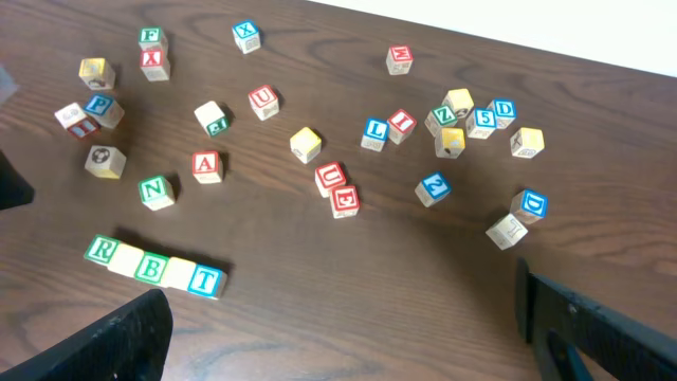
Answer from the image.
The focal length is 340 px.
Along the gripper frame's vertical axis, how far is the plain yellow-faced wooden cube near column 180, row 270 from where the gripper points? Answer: 17cm down.
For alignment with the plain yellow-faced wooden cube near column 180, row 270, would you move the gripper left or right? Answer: Left.
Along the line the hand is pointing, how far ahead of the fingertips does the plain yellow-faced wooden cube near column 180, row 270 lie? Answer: About 23cm.
